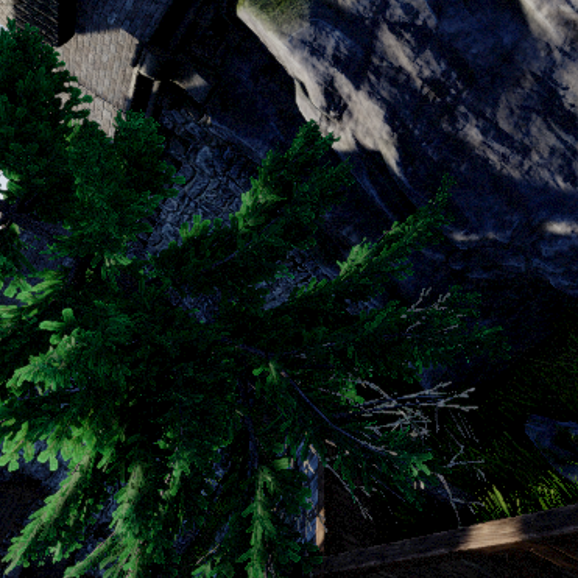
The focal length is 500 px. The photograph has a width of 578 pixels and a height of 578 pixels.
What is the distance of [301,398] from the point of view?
4.81m

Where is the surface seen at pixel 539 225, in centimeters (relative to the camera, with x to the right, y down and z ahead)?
(342, -87, 629)

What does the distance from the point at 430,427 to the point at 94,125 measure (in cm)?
778

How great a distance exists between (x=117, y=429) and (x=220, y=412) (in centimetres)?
127

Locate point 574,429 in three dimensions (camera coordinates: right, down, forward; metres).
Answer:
(3.38, 1.64, 5.64)

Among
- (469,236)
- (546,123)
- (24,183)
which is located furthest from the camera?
(469,236)

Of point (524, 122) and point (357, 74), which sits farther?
point (357, 74)

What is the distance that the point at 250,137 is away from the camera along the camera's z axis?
9479mm

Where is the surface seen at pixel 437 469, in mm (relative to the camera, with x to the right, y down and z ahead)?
(1053, 1241, 3503)

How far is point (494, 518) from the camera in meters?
5.73

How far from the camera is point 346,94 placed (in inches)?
275

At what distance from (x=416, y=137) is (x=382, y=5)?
1.84 meters

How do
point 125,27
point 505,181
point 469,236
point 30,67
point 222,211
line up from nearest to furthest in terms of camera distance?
point 30,67
point 505,181
point 469,236
point 125,27
point 222,211

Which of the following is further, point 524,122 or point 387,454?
point 524,122

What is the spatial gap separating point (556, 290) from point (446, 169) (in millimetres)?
3056

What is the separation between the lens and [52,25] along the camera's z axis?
8773 mm

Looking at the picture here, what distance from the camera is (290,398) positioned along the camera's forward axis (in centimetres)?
471

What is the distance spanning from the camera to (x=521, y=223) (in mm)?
6363

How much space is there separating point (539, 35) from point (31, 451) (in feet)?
22.2

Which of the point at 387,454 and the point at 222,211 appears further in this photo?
the point at 222,211

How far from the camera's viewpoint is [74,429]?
441 cm

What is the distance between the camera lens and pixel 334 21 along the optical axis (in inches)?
264

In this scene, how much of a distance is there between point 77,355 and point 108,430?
1.06 meters
